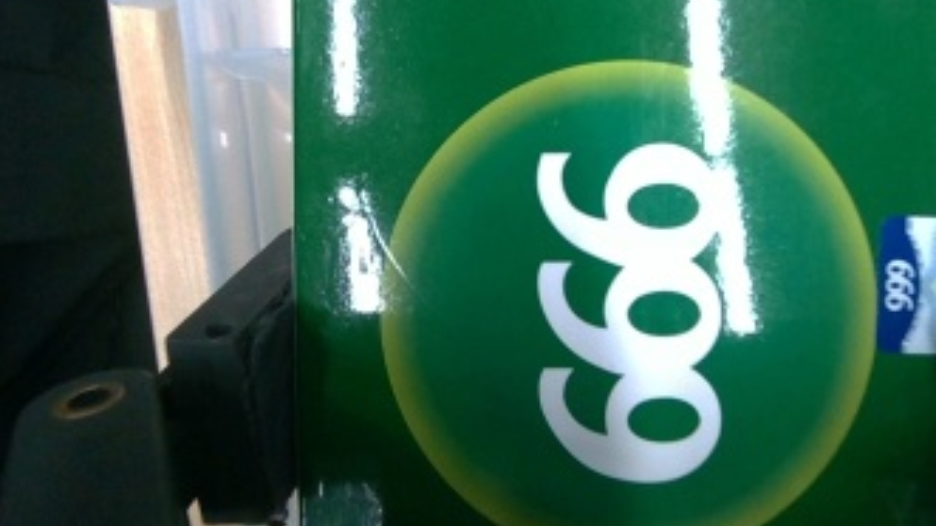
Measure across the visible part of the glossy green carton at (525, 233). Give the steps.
Actual size ≈ 6.6 cm
Endpoints: (298, 233), (880, 233)
Size in the image = 880 − 298 = 582 px
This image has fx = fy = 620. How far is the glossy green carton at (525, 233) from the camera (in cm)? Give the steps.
Depth = focal length × actual size ÷ size in the image = 620 × 6.6 ÷ 582 = 7.0 cm
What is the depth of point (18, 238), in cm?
19.5
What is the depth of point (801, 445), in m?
0.07
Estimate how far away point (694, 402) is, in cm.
6.9
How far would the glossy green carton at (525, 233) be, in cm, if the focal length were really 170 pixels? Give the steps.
Depth = focal length × actual size ÷ size in the image = 170 × 6.6 ÷ 582 = 1.9 cm
